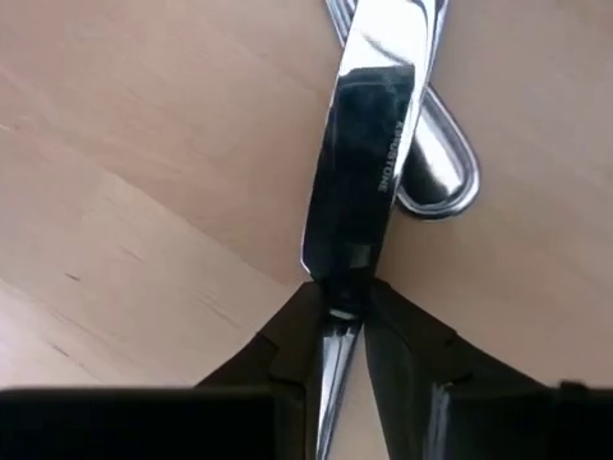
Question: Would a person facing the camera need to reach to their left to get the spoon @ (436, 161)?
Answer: yes

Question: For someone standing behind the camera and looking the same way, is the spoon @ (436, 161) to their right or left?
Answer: right

